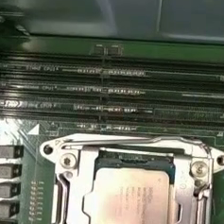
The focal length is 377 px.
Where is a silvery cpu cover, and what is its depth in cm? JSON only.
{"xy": [66, 199], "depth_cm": 19.7}
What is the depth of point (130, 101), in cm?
20.4
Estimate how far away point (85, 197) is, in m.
0.196
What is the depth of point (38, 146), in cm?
20.4
